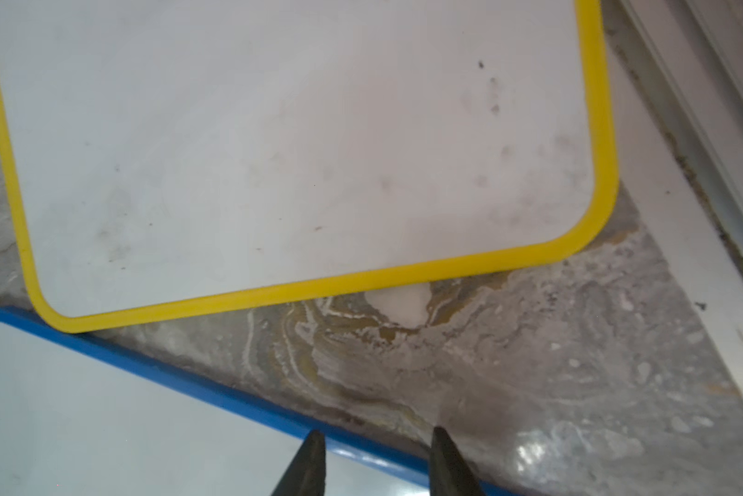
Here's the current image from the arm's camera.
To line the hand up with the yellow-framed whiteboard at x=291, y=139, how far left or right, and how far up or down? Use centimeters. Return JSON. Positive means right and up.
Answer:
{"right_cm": -3.0, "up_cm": 7.8}
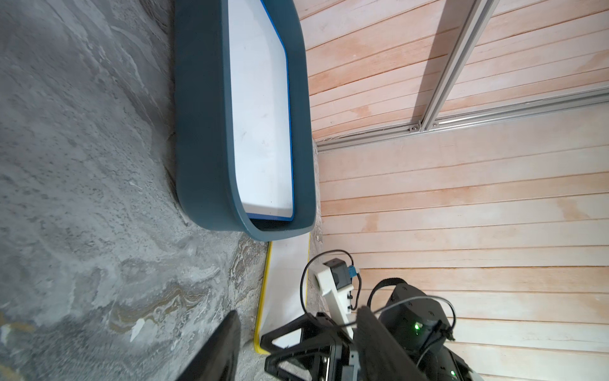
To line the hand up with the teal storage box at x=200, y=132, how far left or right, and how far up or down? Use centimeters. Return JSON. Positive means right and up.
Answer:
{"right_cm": -7.6, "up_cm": 5.4}
